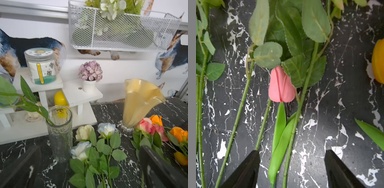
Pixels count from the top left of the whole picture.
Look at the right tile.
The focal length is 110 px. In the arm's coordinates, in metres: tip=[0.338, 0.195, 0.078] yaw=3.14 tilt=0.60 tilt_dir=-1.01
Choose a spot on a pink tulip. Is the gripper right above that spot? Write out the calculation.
Pink tulip: pixel (281, 86)
Spot straight below the gripper: (310, 134)
Offset right in the image ≈ -0.028 m
Offset up in the image ≈ 0.062 m
Image right, in the arm's axes = (cos(yaw), sin(yaw)) = (cos(3.14), sin(3.14)) = (-1.000, 0.002)
Image up, in the arm's axes = (-sin(yaw), cos(yaw)) = (-0.002, -1.000)
Move = offset right · image right + offset up · image up = -0.028 · (-1.000, 0.002) + 0.062 · (-0.002, -1.000) = (0.028, -0.062) m
Target = tip + move = (0.338, 0.195) + (0.028, -0.062) = (0.366, 0.133) m
Distance to move = √(0.028² + (-0.062)²) = 0.068 m
Lined up (within 0.02 m)? 0.068 ≥ 0.02, so no
